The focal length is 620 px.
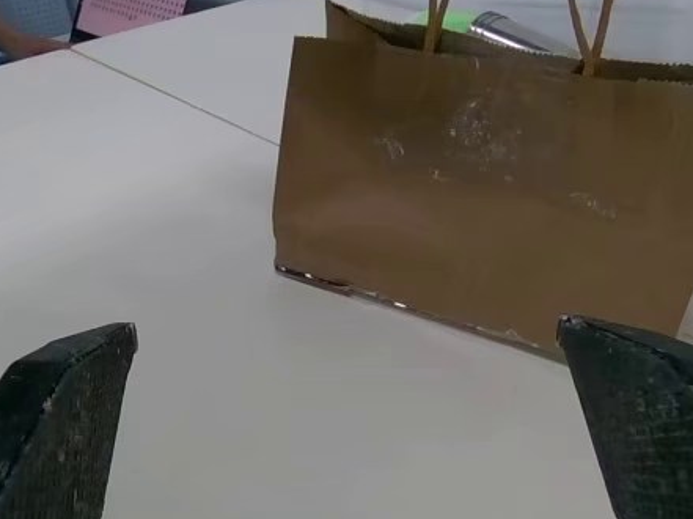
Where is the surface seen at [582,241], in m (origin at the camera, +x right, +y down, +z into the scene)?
(0.103, -0.008, 0.286)

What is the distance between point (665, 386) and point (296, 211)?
0.865ft

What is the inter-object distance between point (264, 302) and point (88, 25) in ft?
3.204

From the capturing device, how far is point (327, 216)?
326mm

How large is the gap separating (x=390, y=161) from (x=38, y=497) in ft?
0.850

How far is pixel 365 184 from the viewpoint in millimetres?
313

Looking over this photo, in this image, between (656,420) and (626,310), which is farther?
(626,310)

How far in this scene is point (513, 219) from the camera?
0.293 metres

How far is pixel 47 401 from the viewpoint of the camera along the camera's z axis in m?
0.066

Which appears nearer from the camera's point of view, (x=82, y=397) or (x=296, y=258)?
(x=82, y=397)

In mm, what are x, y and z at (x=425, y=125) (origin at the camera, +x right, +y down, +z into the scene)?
(36, -62, 294)

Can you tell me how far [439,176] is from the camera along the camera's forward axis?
300mm

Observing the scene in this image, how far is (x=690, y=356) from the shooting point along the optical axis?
0.080 meters

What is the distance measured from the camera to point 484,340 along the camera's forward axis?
31.6 cm

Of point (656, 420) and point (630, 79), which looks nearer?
point (656, 420)

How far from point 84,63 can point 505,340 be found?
1.693ft

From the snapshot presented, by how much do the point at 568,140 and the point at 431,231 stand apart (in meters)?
0.073

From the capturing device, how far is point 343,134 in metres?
0.308

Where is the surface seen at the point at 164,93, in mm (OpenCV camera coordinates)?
(-165, -150, 553)

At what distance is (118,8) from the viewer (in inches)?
41.35

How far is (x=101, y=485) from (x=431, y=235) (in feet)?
0.801
